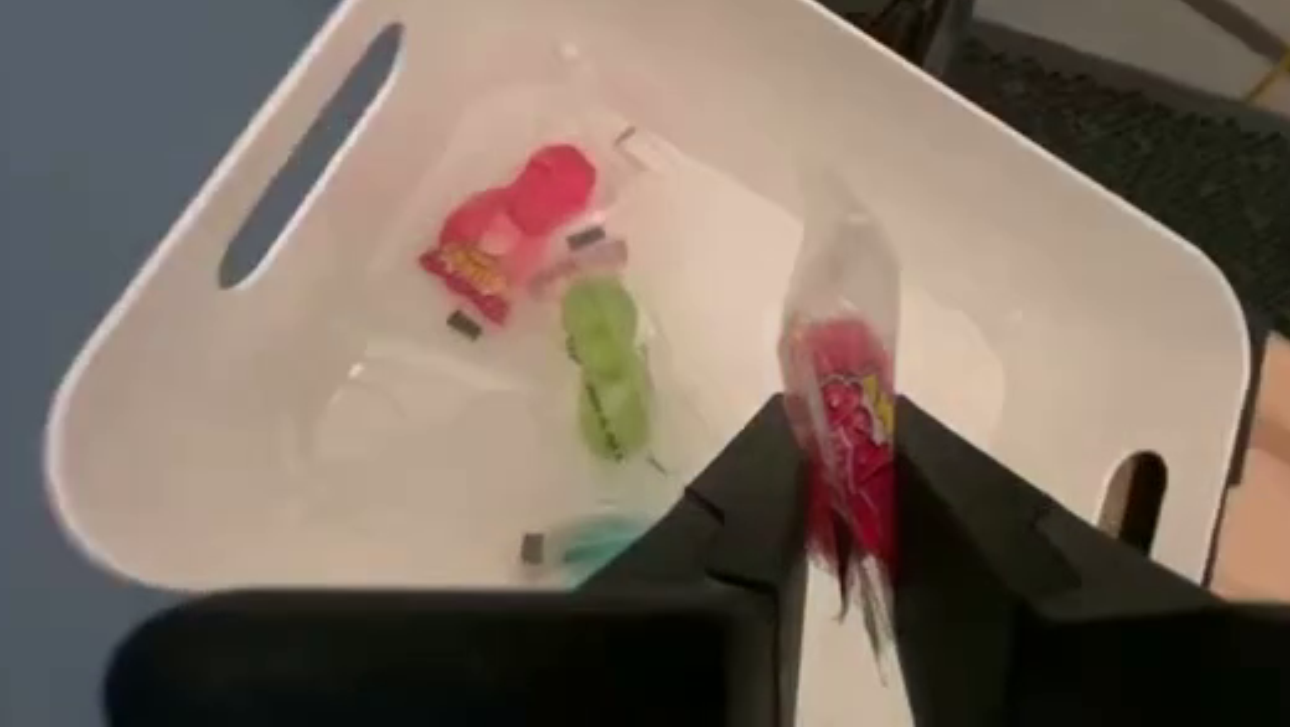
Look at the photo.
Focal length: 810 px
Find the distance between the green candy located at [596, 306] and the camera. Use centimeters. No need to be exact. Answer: 21 centimeters
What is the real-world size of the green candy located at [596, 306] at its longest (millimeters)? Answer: 47 millimeters
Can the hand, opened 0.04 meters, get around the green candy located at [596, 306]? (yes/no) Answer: yes
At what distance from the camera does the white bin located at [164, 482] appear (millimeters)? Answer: 128 millimeters
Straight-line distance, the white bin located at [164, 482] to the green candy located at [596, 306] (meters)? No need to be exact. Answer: 0.10 meters
